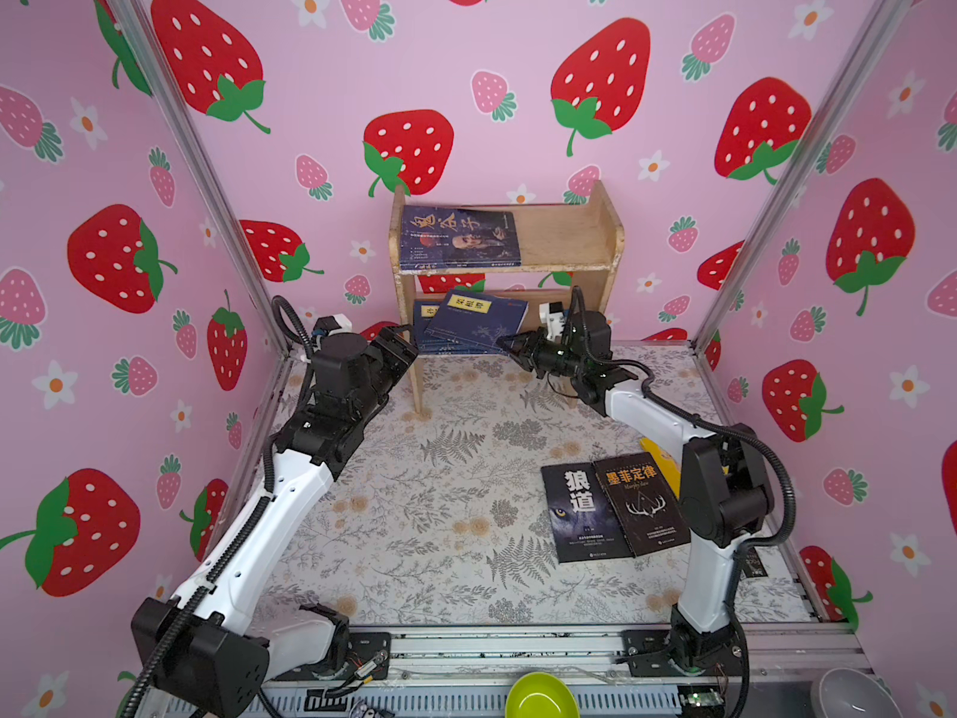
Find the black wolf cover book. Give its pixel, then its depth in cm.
(585, 528), 88.6 cm
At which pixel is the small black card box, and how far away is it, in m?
(753, 568), 0.834 m
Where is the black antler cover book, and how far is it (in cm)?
(631, 484), 94.6 cm
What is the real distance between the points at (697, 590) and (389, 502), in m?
0.595
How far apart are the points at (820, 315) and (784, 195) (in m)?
0.274
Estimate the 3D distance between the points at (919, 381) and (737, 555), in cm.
41.1
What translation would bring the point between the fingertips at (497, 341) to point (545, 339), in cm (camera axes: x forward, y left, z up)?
-5.5, -8.6, -0.1
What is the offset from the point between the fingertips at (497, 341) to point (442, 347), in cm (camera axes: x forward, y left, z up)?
2.5, 11.4, -1.0
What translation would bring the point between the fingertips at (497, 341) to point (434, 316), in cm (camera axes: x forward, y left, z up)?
5.9, 13.3, 6.0
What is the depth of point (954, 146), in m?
0.610
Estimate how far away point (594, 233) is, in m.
0.833
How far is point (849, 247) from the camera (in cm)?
79.6
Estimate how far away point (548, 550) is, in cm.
87.7
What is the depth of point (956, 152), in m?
0.610
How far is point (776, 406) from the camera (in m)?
0.975
